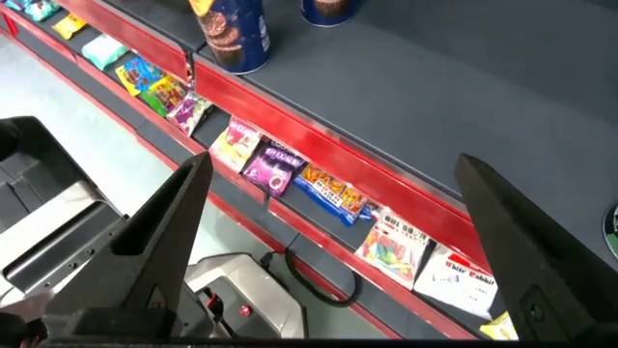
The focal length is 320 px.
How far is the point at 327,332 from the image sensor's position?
101.9 cm

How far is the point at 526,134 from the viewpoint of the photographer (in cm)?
27.3

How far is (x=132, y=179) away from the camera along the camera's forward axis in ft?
4.52

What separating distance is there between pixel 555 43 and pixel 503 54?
56 millimetres

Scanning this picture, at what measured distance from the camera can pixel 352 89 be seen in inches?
12.32

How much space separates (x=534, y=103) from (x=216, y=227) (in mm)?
1113

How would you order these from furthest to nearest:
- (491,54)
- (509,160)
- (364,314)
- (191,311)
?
(364,314) → (191,311) → (491,54) → (509,160)

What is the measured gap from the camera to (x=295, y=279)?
1.07 m

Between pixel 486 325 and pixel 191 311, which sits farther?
pixel 486 325

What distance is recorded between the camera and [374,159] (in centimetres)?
27.6

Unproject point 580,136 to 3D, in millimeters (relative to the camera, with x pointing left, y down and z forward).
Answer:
(-233, -33, 267)

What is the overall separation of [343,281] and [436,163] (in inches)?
32.04

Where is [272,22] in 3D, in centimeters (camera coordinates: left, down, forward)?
(4.0, -18.2, 37.6)

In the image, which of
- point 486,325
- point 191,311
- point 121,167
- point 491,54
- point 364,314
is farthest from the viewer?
point 121,167

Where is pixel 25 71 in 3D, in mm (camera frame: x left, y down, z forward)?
(1542, -574, 1738)

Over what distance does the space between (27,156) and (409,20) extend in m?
0.58

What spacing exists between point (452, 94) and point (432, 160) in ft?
0.26

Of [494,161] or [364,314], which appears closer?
[494,161]

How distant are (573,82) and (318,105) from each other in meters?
0.24

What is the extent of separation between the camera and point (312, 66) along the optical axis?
33.3 cm

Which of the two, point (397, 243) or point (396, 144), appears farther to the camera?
point (397, 243)

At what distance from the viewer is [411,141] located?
0.28 m

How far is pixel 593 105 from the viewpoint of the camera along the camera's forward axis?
28.0cm
